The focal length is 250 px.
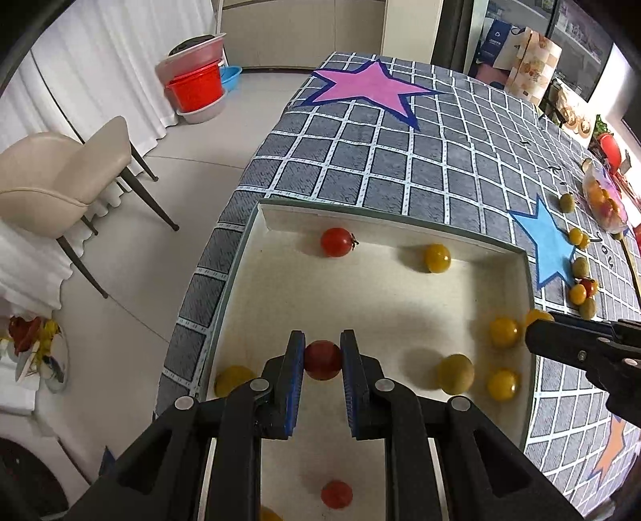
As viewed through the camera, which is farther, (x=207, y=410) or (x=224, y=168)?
(x=224, y=168)

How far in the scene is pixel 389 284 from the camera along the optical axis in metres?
0.174

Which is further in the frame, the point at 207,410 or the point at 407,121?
the point at 407,121

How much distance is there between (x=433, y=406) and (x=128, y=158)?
0.843m

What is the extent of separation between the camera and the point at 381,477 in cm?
12.1

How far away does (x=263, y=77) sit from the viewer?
53.65 inches

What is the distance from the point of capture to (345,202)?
0.675 feet

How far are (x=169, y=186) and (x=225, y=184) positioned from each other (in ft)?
1.075

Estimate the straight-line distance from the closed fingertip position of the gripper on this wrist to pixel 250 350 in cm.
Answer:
5.9

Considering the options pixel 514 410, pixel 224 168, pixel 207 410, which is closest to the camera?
pixel 207 410

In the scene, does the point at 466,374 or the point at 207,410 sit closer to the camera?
the point at 207,410

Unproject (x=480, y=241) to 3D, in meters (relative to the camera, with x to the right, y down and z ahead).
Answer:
(0.118, -0.024, 0.157)

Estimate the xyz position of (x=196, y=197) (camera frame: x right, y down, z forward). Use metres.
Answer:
(-0.538, -0.323, 0.924)

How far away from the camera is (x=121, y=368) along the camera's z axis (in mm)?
657

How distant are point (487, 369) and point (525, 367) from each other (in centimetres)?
3.2

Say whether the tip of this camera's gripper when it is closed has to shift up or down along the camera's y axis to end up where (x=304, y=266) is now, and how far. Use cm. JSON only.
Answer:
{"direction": "up", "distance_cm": 4.0}

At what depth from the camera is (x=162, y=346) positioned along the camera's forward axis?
698mm

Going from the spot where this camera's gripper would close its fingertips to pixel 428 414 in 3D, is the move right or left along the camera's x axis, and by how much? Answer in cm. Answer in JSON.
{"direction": "right", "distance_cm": 3.5}

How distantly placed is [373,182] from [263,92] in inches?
61.48

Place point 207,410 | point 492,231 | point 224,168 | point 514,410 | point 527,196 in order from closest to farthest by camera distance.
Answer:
point 207,410 < point 514,410 < point 492,231 < point 527,196 < point 224,168

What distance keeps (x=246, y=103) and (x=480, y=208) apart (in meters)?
1.531

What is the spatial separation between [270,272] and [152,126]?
1.556 m

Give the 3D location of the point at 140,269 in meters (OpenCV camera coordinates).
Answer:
(-0.742, -0.016, 0.806)

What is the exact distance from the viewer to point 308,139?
24.0cm

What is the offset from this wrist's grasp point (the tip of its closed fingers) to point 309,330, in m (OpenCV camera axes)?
(-0.008, 0.003, 0.032)

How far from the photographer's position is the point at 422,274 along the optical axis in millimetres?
177

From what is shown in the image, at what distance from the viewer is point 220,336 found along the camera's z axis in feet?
0.448
